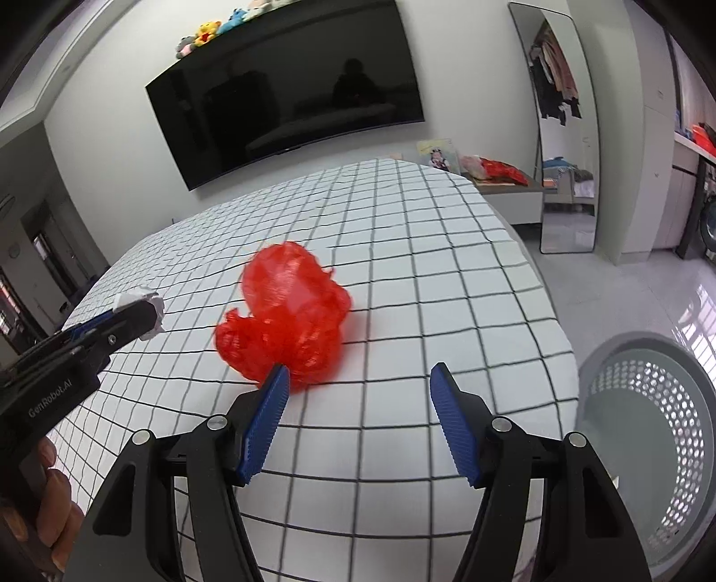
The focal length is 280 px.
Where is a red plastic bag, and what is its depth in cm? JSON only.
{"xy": [299, 308], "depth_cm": 18.7}
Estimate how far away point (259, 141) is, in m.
1.187
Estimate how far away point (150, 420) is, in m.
0.218
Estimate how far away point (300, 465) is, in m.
0.168
